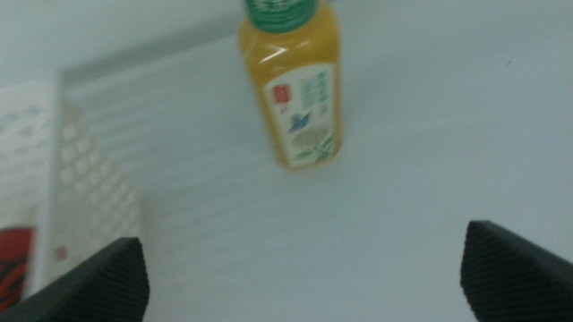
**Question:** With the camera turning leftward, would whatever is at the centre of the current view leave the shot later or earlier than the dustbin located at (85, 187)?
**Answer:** earlier

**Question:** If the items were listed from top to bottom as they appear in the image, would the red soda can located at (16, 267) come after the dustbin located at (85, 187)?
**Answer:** yes

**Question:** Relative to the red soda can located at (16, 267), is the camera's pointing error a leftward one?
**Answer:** no

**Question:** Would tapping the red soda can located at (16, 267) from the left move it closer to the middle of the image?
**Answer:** yes

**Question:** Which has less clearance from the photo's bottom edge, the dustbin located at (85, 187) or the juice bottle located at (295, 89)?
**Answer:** the dustbin

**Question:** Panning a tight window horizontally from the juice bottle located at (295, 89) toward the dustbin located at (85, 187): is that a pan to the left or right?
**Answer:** left

